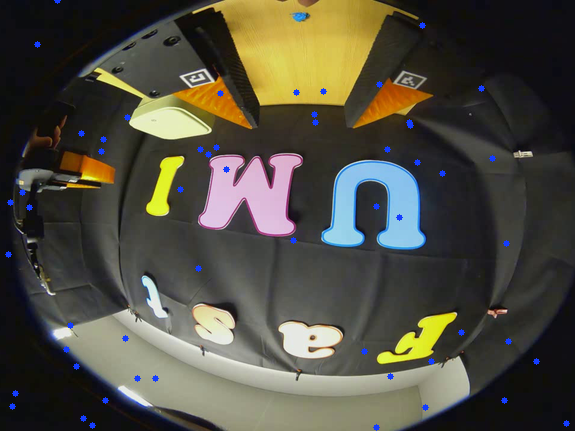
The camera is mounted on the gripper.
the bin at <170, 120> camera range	37.8 cm.
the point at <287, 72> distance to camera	47.4 cm.
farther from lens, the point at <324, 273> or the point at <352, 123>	The point at <324, 273>.
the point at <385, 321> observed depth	50.1 cm.
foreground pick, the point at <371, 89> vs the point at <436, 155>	The point at <371, 89>.
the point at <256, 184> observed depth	62.7 cm.
